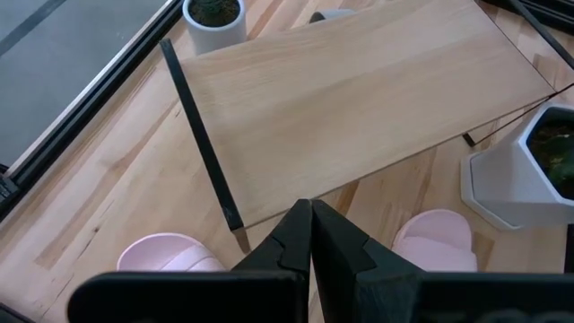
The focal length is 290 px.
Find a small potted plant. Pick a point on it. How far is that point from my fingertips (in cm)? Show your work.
Where the fingertips would meet: pixel (315, 214), depth ≈ 11.0 cm
Small potted plant: pixel (213, 16), depth ≈ 43.3 cm
Forward = object depth - fingertip depth = 43.3 - 11.0 = 32.3 cm
Right of the fingertips ≈ -12.3 cm
Down from the fingertips ≈ -24.0 cm
Distance = sqrt(forward^2 + right^2 + down^2) = sqrt(32.3^2 + (-12.3)^2 + (-24.0)^2) = 42.1 cm
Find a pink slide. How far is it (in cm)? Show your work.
Pixel: (433, 239)
Edge pixels: (395, 240), (471, 240)
Size in pixels = 471 - 395 = 76 px
Real size ≈ 10.4 cm
Depth = focal length * real size / size in pixels = 290 * 10.4 / 76 = 39.7 cm
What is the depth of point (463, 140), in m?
0.480
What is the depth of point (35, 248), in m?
0.362
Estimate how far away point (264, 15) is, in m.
0.537
